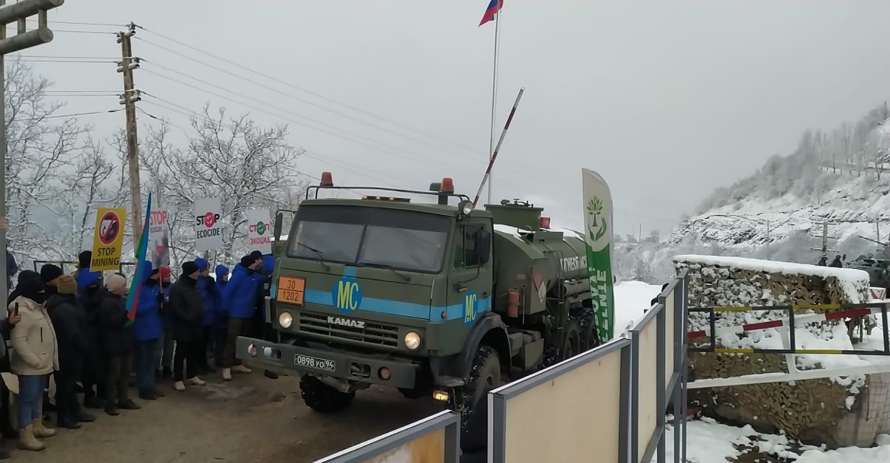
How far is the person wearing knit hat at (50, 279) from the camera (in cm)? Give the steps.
Edges: (50, 263), (50, 296)
Physical size: about 34.3 cm
Apparent size = 296 - 263 = 33 px
Focal length: about 620 px
Distance = focal length * physical size / apparent size = 620 * 34.3 / 33 = 644.4 cm
